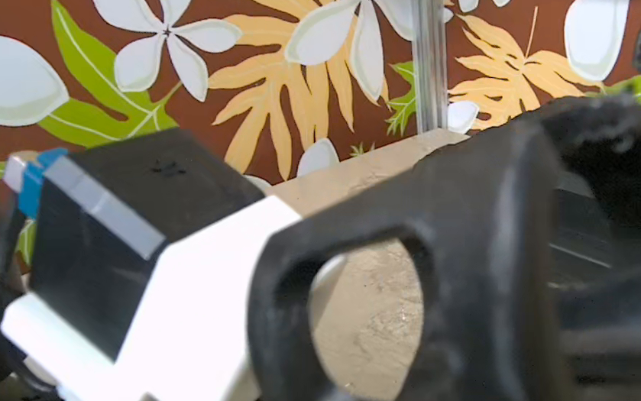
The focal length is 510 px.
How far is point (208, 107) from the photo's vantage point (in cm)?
66.0

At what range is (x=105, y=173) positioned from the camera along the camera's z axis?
0.312ft

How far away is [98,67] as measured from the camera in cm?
59.2

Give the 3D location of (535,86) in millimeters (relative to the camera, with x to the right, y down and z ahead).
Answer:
(293, -144, 656)

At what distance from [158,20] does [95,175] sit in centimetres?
55.8

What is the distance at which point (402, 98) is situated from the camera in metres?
0.808

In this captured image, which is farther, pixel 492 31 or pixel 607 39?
pixel 492 31

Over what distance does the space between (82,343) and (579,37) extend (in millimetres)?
631

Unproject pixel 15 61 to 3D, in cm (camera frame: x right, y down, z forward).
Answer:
(-27.2, -11.9, 55.8)

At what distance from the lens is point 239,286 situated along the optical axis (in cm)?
8.5

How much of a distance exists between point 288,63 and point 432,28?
0.233m

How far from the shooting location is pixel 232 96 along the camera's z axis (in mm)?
672

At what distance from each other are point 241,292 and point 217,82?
0.600 meters

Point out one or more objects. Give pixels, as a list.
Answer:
- mic clip (490, 254)

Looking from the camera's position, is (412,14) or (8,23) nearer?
(8,23)

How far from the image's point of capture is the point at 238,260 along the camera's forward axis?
0.289ft

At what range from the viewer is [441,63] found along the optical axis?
78.9 cm

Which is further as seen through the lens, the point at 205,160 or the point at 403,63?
the point at 403,63
